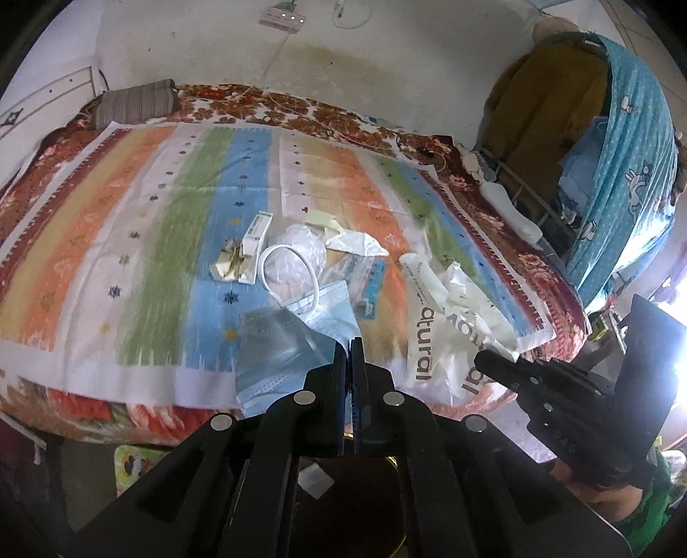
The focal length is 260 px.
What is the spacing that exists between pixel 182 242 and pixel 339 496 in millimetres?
572

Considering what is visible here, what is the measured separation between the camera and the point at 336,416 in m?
0.073

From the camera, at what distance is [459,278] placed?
199mm

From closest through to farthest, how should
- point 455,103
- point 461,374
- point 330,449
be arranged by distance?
point 330,449
point 461,374
point 455,103

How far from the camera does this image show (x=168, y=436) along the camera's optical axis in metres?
0.227

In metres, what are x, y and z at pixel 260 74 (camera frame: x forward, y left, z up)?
(0.840, 0.382, 0.917)

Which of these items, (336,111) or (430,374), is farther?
(336,111)

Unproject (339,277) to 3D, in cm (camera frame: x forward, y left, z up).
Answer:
(44.3, 1.4, 1.1)

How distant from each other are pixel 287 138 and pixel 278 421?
0.887m

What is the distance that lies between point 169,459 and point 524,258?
100.3 centimetres

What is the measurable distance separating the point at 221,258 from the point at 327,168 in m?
0.463

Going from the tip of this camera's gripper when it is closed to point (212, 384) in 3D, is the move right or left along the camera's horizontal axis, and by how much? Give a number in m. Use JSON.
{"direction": "left", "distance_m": 0.155}

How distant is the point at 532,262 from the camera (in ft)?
2.527

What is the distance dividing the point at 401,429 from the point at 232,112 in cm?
108.3

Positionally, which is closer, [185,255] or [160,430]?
[160,430]

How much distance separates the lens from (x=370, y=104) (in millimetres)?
1045

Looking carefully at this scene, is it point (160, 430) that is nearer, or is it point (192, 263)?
point (160, 430)

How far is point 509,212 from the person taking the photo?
0.981 metres

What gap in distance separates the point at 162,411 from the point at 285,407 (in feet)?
0.860

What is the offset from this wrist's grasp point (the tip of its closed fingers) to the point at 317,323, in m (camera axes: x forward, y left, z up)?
(0.022, 0.018, 0.011)

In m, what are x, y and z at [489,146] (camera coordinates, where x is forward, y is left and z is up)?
(1.166, -0.787, 0.762)

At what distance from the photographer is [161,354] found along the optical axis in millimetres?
248

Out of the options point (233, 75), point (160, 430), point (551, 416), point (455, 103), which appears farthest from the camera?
point (455, 103)

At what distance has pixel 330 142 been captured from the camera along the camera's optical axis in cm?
87.5

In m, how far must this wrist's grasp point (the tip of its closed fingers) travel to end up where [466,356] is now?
0.102

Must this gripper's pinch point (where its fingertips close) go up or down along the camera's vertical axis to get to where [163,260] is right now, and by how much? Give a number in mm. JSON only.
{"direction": "up", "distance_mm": 70}

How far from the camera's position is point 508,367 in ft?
0.492
